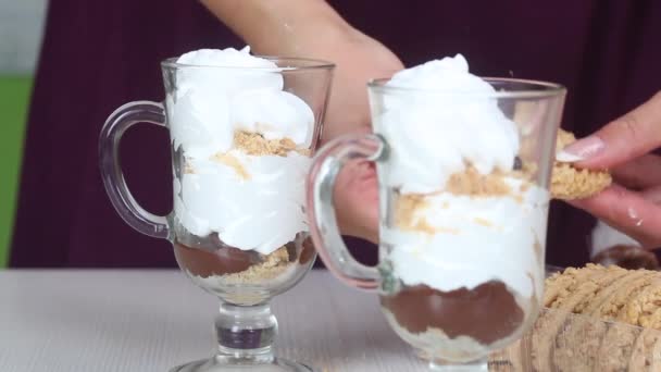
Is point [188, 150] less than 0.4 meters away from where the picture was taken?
no
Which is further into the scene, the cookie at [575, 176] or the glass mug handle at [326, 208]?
the cookie
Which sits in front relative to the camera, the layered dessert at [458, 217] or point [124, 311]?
the layered dessert at [458, 217]
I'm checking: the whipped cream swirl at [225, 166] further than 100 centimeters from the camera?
no
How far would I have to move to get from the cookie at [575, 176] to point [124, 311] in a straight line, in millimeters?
about 242 millimeters
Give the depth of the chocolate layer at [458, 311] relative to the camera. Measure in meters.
about 0.693 meters
